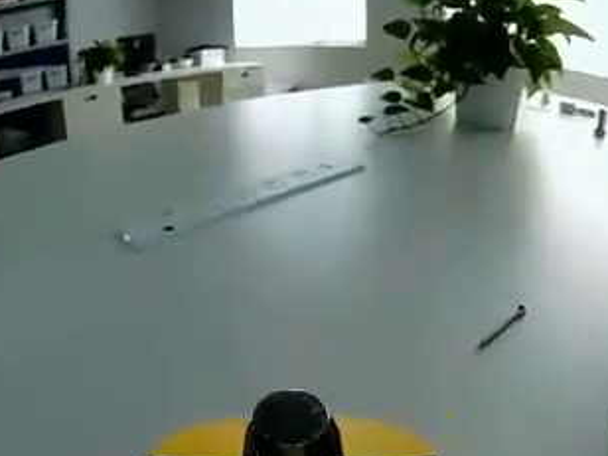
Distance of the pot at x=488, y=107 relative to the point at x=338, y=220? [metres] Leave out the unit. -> 0.531
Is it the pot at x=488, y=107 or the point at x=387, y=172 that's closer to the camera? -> point at x=387, y=172
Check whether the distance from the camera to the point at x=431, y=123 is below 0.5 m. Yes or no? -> No
